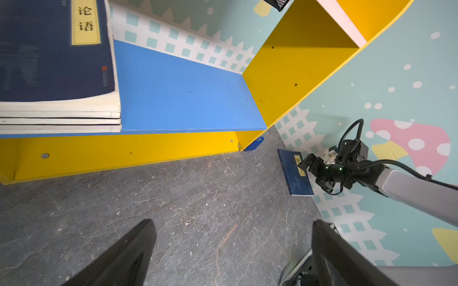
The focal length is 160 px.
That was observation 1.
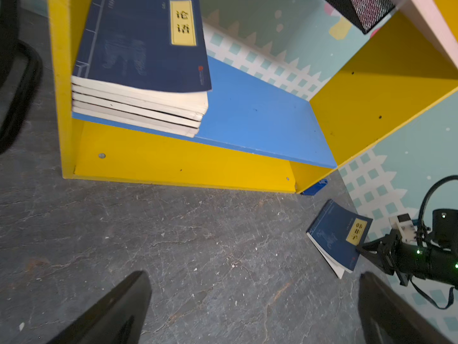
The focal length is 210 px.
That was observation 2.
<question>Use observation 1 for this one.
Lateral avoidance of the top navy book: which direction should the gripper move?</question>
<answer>Right.</answer>
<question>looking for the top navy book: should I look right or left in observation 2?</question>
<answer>Left.</answer>
